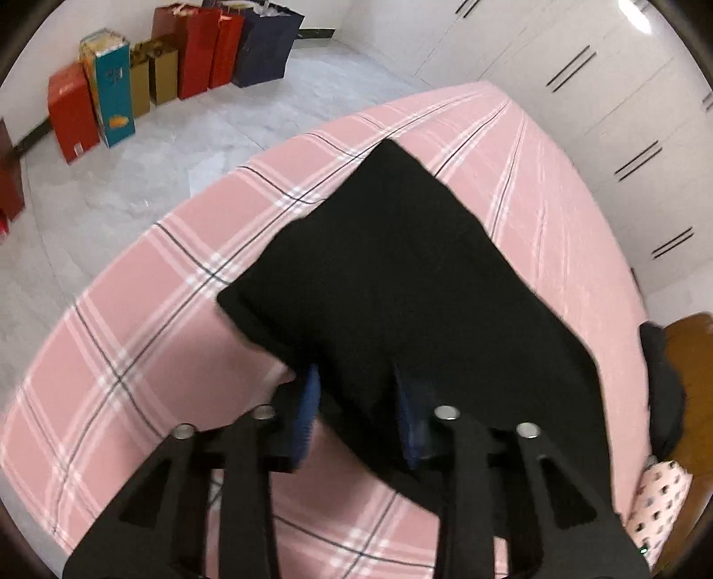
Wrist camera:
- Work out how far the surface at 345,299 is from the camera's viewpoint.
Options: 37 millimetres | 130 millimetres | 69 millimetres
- 130 millimetres
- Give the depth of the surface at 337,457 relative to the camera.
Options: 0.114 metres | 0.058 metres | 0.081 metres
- 0.114 metres
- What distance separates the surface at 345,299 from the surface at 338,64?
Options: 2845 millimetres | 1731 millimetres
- 1731 millimetres
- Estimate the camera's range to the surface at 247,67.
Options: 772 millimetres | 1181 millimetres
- 772 millimetres
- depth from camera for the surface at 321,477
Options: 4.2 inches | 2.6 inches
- 4.2 inches
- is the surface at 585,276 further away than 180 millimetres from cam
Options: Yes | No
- Yes
